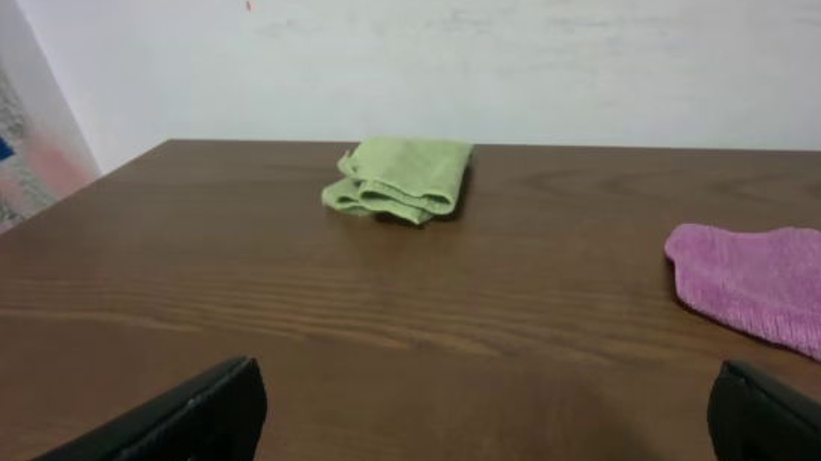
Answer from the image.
### How far is it, along the gripper's heading, from the fingertips to the green cloth at x=404, y=171?
[A] 150.8 centimeters
[B] 75.8 centimeters
[C] 38.1 centimeters
[D] 19.1 centimeters
[C] 38.1 centimeters

### On which side, left or right, of the fingers is the green cloth at x=404, y=171?
[A] left
[B] right
[A] left

